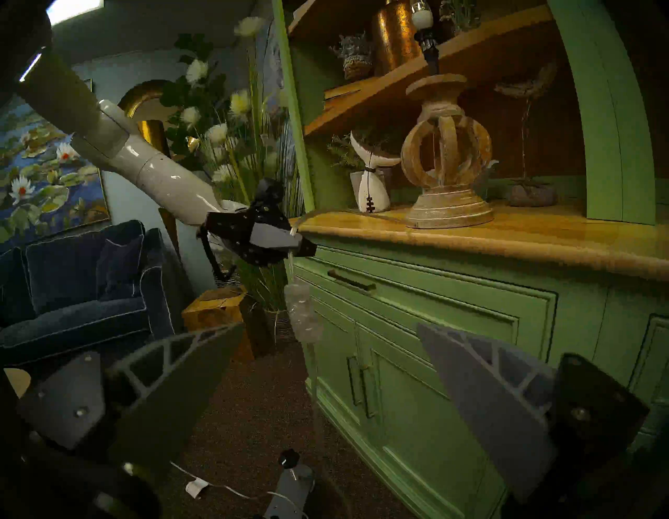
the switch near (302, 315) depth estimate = 24.6 cm
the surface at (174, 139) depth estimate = 168.4 cm
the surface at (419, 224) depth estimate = 38.7 cm
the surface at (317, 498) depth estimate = 66.1 cm
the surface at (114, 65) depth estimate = 160.3 cm
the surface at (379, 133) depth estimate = 73.4 cm
